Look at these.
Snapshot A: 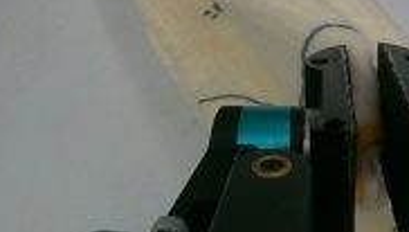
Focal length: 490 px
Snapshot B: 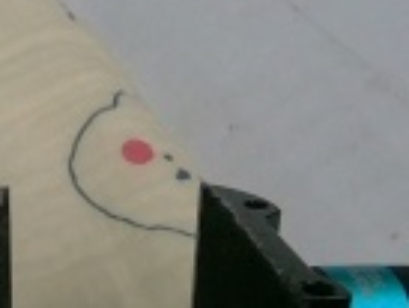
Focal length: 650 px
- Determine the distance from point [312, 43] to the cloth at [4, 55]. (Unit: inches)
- Close to 3.6 inches.
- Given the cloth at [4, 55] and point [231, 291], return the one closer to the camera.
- Point [231, 291] is closer.
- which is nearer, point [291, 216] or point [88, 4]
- That's point [291, 216].
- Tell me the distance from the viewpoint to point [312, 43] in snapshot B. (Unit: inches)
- Around 8.2 inches.
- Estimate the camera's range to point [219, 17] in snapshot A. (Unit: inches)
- About 7.6 inches from the camera.
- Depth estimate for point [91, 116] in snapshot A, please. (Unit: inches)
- 8.3 inches from the camera.
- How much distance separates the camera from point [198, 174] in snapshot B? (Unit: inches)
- Roughly 6.8 inches.
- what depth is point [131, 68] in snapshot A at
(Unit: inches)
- Depth: 8.4 inches.
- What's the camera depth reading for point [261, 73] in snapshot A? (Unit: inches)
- It's about 6.7 inches away.
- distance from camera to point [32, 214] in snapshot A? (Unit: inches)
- Around 7.9 inches.
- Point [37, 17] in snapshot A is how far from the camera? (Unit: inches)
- I'd estimate 10.4 inches.
